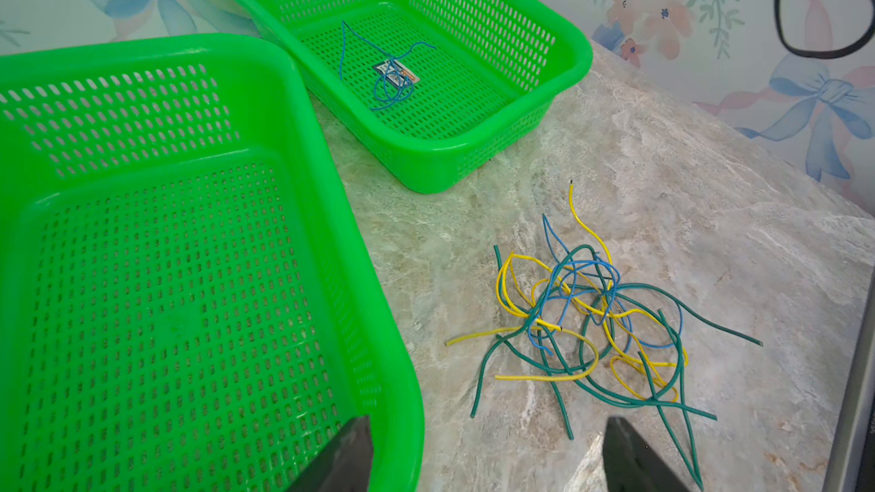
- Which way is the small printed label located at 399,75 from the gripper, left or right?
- Left.
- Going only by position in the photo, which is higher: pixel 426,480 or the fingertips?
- The fingertips.
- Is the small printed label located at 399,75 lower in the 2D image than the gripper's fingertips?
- No.
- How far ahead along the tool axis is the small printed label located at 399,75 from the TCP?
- About 42.6 centimetres.
